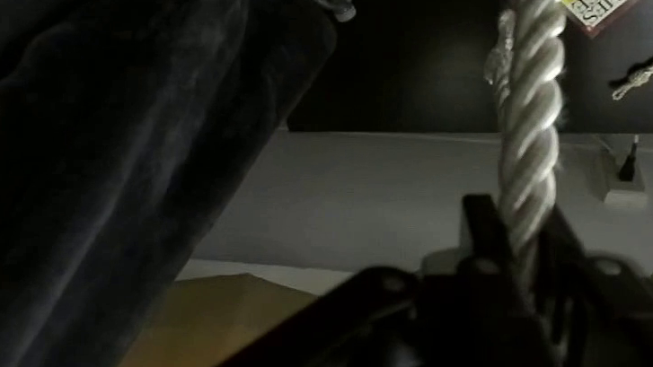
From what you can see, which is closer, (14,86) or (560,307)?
(560,307)

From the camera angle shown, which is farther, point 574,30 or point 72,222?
point 574,30

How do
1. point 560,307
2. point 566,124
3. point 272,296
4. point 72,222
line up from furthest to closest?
point 566,124
point 272,296
point 72,222
point 560,307

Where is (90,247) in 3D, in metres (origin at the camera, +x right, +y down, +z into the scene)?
(-0.143, 0.039, 0.417)

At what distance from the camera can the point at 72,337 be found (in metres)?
0.402

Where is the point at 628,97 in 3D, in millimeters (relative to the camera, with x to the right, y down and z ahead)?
(473, -135, 992)

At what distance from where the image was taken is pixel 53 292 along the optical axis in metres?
0.371

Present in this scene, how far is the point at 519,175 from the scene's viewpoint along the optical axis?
14.6 centimetres

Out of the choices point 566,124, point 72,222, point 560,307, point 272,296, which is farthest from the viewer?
point 566,124

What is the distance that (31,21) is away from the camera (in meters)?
0.447

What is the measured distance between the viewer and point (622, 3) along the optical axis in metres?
0.862

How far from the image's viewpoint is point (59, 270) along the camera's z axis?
37.5 cm

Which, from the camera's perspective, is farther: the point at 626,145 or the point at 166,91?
the point at 626,145

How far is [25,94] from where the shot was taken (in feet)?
1.362

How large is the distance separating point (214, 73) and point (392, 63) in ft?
1.566

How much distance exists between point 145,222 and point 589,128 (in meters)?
0.810

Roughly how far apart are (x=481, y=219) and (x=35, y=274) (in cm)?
28.9

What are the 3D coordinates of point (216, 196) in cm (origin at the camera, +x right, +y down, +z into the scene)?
(-9.2, 1.1, 57.4)

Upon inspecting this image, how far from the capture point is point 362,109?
1.087 metres

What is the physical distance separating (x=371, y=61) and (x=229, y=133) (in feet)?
1.470

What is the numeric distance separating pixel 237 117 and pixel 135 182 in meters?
0.186

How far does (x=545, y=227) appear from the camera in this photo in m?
0.145

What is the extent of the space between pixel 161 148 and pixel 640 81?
0.759 m
